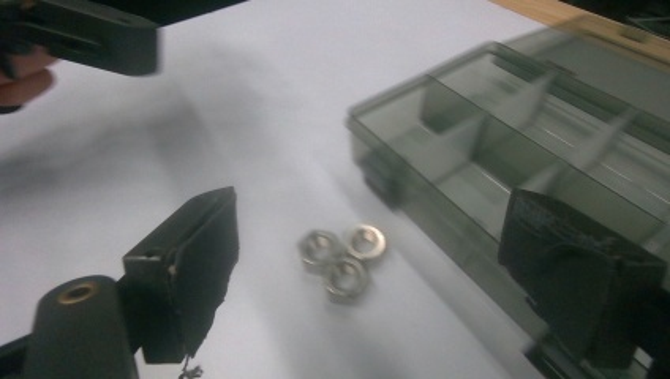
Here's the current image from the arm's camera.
**Work out how far the shiny steel hex nut seen at (321, 248) is from the camera's viewpoint. Measure in cm. A rough figure will do.**
19 cm

**the shiny steel hex nut seen at (321, 248) how wide
Measure in cm. A rough figure will do.**
2 cm

